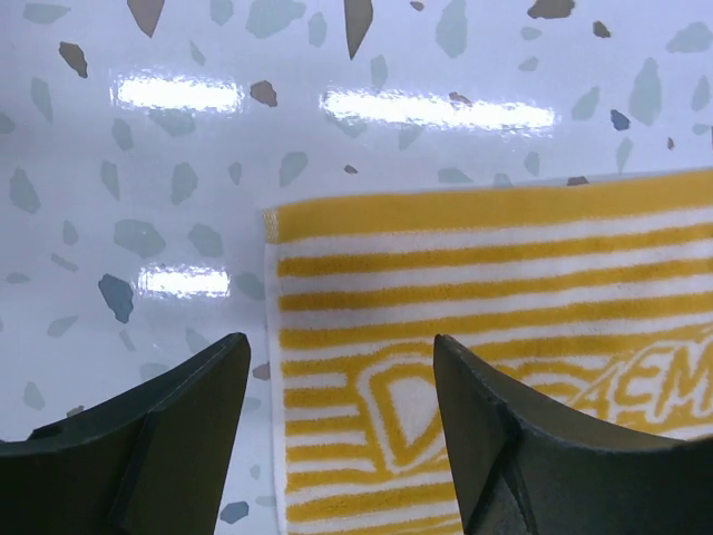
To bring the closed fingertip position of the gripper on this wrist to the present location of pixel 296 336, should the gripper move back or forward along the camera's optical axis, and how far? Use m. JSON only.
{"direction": "forward", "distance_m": 0.049}

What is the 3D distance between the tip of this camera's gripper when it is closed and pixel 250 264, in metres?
0.061

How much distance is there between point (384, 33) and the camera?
167 mm

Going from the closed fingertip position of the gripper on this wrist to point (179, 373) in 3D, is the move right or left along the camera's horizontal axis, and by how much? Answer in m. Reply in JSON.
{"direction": "left", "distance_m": 0.036}

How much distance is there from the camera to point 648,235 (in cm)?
20.6

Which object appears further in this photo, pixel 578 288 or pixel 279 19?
pixel 578 288

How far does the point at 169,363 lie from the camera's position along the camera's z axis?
0.193 metres

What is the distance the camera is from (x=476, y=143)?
7.21 inches

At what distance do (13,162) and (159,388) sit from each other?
0.425 feet

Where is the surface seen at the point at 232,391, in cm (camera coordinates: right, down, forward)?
(-3.9, 3.5, 12.7)

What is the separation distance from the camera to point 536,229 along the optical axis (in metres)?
0.197

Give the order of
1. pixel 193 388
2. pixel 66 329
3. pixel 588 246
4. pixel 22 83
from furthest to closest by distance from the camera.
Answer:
pixel 588 246, pixel 66 329, pixel 22 83, pixel 193 388

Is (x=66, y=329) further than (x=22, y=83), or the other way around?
(x=66, y=329)

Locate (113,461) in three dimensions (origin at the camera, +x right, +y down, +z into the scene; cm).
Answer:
(-3.8, 2.9, 6.6)

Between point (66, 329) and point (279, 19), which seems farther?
point (66, 329)

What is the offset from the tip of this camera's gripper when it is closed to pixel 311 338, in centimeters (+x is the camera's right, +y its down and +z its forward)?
(-1.6, 0.6, 5.0)

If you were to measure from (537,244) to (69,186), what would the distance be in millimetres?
198

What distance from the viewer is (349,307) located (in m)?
0.196

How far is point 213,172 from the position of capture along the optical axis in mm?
173

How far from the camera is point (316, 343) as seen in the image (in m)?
0.199

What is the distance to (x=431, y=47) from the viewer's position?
0.170 meters

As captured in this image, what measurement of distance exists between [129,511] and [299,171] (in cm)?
13.4

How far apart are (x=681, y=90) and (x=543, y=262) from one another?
94 mm

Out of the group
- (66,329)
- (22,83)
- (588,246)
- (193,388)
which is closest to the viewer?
(193,388)

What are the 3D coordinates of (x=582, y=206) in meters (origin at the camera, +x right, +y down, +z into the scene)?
(0.100, -0.029, 0.197)

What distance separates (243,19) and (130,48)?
4.2 cm
